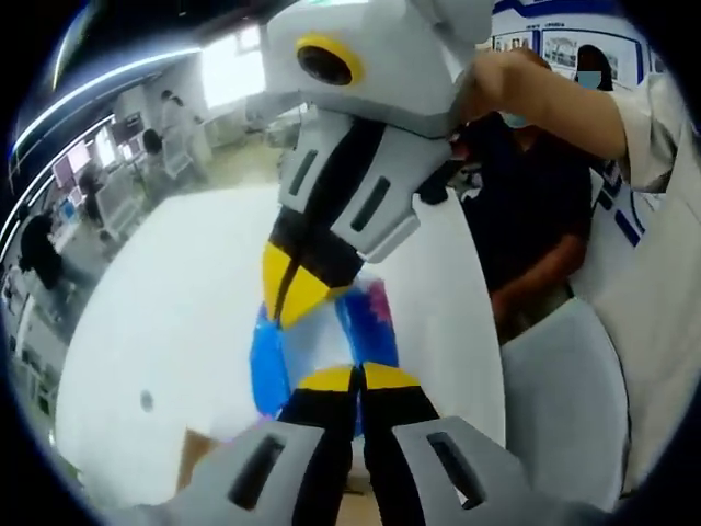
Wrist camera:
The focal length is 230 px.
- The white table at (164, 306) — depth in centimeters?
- Approximately 37.6 centimetres
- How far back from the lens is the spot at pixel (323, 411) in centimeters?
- Approximately 6.7 centimetres
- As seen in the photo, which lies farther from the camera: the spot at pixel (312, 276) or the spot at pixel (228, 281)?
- The spot at pixel (228, 281)
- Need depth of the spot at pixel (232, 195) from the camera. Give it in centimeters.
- Approximately 67.4 centimetres
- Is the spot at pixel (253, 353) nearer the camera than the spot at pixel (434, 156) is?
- No
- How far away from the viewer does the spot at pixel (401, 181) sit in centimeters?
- Approximately 9.5 centimetres
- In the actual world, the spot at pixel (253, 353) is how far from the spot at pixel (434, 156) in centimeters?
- Approximately 14.7 centimetres
